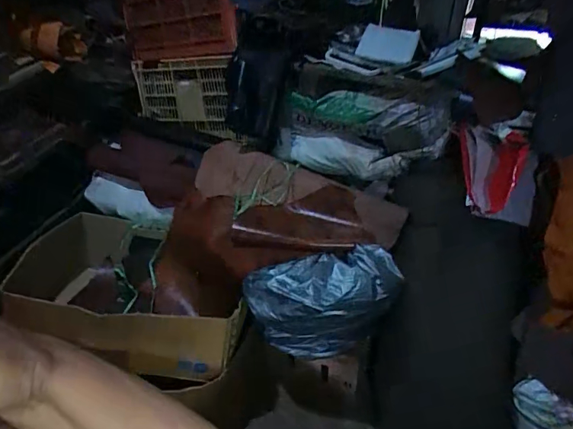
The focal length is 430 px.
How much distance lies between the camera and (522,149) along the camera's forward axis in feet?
3.52

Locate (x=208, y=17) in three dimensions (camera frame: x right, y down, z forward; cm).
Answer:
(-22.2, -56.2, 122.7)

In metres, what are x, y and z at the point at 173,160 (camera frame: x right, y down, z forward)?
(-0.360, -0.170, 1.357)

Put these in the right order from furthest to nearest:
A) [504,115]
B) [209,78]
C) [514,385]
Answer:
[209,78] > [514,385] > [504,115]

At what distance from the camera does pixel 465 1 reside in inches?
58.14

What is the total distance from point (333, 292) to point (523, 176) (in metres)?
0.56

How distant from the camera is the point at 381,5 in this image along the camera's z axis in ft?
4.44

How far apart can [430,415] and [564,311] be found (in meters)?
0.54

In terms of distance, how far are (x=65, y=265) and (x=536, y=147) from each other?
4.885ft

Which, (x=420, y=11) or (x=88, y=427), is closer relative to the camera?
(x=88, y=427)

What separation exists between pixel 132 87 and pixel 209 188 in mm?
565

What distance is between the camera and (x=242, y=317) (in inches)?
45.80

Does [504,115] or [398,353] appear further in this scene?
[398,353]

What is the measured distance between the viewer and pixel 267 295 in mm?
1106

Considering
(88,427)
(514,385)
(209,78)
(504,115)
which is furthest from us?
(209,78)

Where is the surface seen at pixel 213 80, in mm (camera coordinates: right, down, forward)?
(-239, -441, 1410)

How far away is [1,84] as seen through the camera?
47.10 inches

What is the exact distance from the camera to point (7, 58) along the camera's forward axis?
1138 millimetres

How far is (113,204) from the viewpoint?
1.52 m

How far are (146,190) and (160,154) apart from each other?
0.14 metres

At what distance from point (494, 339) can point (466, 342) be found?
0.07 m

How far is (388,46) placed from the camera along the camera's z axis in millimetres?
1159

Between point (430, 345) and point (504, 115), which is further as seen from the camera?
point (430, 345)
